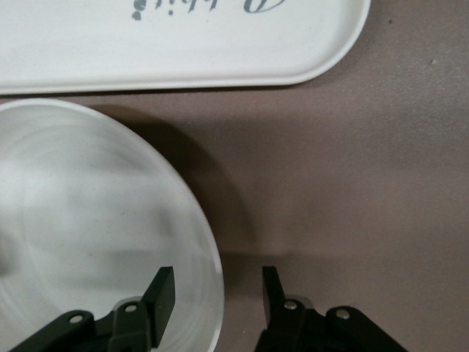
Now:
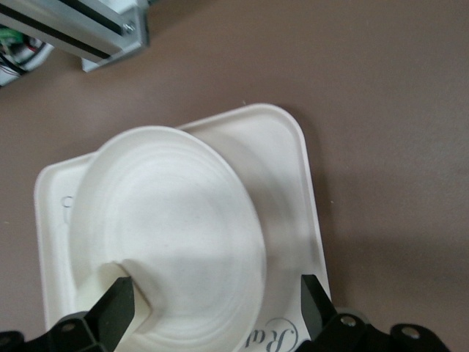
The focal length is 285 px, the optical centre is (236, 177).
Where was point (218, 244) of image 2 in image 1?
out of view
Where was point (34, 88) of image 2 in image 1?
out of view
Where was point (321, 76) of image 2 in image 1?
out of view
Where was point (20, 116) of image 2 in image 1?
out of view
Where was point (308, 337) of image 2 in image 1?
on the gripper
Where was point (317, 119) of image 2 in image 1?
out of view
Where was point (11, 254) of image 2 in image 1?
out of view
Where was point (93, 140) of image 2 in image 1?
out of view
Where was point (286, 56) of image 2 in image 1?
out of view
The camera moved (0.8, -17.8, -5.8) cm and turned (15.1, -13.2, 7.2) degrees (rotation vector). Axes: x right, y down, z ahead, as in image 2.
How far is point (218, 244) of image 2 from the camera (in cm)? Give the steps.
Same point in image 1: out of view, so can't triangulate
Depth ≈ 21.9 cm
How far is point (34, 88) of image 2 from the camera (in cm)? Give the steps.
Same point in image 1: out of view, so can't triangulate
Depth ≈ 32.7 cm
